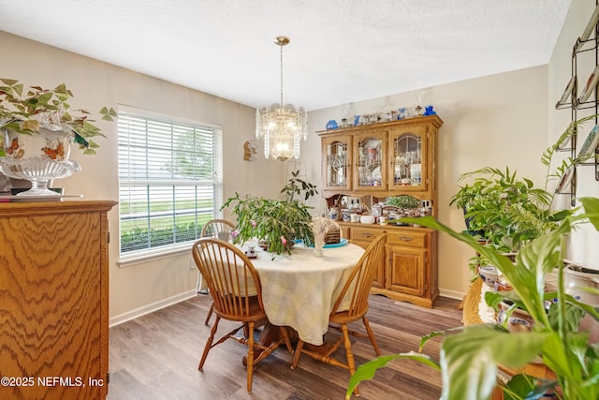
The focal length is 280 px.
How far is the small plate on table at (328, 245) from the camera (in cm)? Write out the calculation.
Edge pixels: (309, 247), (347, 241)
Physical span: about 34.6 cm
Apparent span = sqrt((347 - 309)^2 + (247 - 241)^2) = 38 px
Depth = focal length * physical span / apparent span = 280 * 34.6 / 38 = 254.9 cm
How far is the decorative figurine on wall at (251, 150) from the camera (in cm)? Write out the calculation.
Edge pixels: (250, 140), (250, 161)
Physical span: about 31.4 cm
Apparent span = 161 - 140 = 21 px
Depth = focal length * physical span / apparent span = 280 * 31.4 / 21 = 418.7 cm
